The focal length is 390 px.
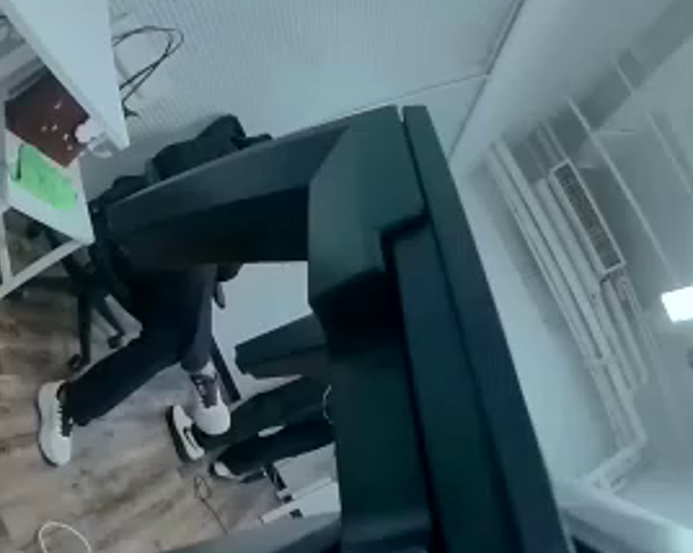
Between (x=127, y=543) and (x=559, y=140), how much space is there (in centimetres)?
361.8

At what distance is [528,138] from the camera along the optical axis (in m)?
2.89

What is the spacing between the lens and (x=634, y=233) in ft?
7.56

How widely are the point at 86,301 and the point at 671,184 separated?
3.18 metres

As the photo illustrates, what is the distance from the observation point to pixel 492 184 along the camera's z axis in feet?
9.96

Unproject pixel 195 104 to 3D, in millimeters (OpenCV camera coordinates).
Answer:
(-604, -666, 1496)

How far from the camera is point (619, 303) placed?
2.38 m

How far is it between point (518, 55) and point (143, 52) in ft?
5.81

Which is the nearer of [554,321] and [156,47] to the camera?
[156,47]

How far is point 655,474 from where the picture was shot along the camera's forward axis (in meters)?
2.10

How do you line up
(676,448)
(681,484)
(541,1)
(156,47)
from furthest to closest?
(676,448)
(681,484)
(541,1)
(156,47)

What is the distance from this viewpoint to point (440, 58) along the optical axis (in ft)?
5.83

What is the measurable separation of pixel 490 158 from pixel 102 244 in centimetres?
264.4

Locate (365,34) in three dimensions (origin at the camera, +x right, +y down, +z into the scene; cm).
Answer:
(4.2, -98.6, 149.3)

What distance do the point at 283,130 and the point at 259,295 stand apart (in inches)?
48.77

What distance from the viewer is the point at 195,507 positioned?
1.68 m

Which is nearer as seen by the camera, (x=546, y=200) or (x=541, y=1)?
(x=541, y=1)

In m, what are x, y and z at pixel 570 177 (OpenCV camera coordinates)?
(1.505, -0.727, 2.373)

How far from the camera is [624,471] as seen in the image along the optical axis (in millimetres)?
2198

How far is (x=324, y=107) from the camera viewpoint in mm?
1843

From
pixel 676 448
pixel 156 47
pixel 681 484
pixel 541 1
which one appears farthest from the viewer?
pixel 676 448

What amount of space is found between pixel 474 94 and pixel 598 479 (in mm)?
2766

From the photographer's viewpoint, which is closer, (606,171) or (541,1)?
(541,1)
